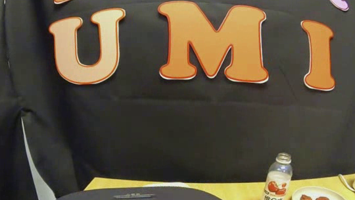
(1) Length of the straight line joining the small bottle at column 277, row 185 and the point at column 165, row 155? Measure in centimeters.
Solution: approx. 41.1cm
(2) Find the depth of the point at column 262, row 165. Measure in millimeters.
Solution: approx. 695mm
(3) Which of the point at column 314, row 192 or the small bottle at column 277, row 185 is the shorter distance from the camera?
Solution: the small bottle at column 277, row 185
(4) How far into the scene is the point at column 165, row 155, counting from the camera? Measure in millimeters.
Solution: approx. 721mm
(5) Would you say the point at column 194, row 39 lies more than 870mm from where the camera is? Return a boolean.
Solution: false
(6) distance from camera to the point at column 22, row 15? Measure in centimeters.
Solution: approx. 69.3cm
